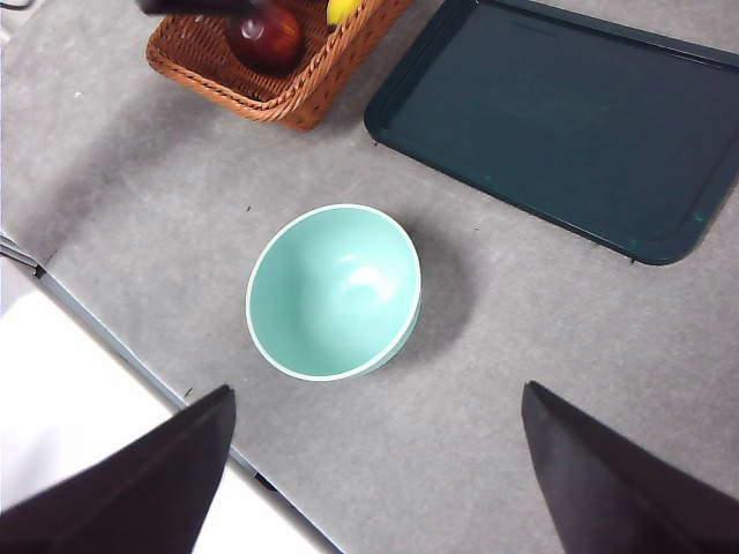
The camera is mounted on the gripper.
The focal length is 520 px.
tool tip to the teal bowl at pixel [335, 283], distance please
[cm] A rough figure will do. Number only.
27
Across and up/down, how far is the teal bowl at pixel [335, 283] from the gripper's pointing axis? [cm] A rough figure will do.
left by 3 and down by 7
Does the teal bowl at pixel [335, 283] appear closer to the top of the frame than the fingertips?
yes
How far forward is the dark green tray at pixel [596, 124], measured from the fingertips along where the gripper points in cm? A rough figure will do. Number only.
28
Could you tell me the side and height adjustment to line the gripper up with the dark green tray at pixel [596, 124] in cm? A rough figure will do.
right by 15 and up by 4
